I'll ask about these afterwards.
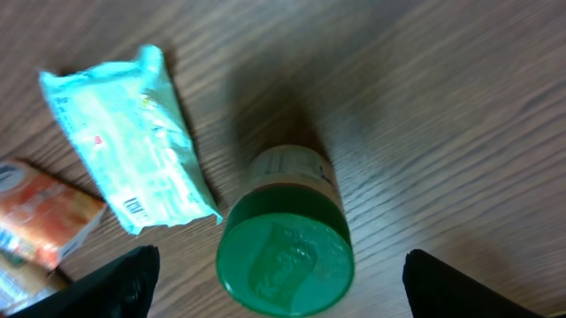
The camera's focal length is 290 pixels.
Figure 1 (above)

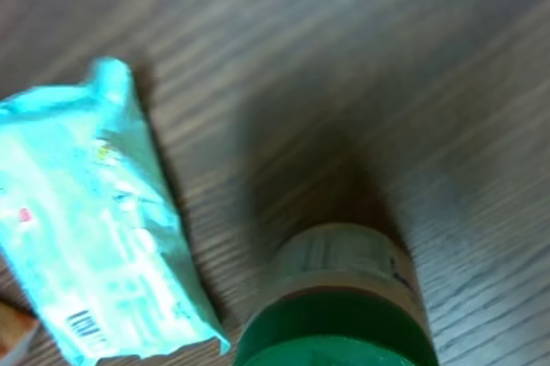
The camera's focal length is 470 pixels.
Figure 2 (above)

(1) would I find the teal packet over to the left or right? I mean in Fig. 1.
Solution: left
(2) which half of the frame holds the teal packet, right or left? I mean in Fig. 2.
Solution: left
